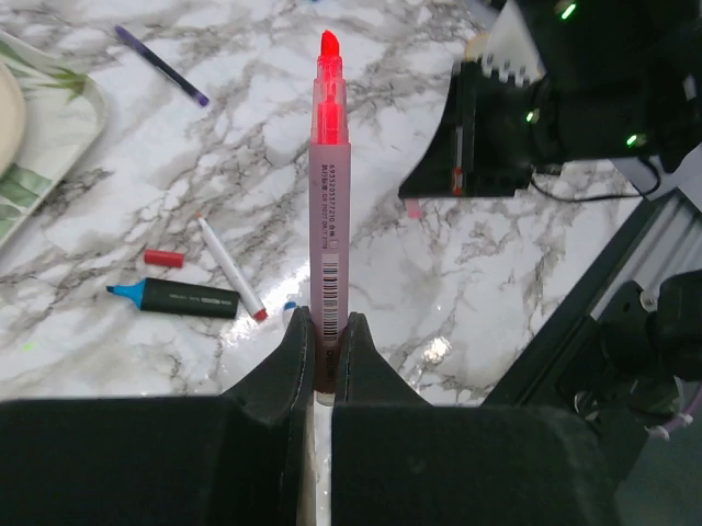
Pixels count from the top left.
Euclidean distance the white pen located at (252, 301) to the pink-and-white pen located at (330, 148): 27.6 centimetres
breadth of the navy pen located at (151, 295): 2.4 centimetres
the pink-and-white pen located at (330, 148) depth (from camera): 10.6 centimetres
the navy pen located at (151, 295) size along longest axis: 9.9 centimetres
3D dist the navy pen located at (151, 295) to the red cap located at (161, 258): 3.6 centimetres
